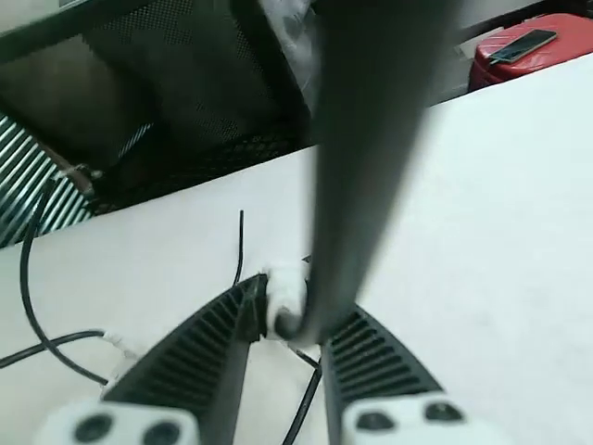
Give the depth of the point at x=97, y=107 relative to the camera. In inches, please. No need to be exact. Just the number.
25
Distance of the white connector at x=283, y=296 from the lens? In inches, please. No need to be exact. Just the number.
5
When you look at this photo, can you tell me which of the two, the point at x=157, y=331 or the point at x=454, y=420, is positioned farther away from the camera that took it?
point at x=157, y=331
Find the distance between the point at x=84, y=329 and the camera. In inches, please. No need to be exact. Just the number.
14
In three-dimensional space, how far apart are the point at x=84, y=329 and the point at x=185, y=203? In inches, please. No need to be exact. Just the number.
6
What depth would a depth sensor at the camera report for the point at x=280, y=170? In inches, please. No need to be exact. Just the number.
17
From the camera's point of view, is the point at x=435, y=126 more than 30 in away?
no
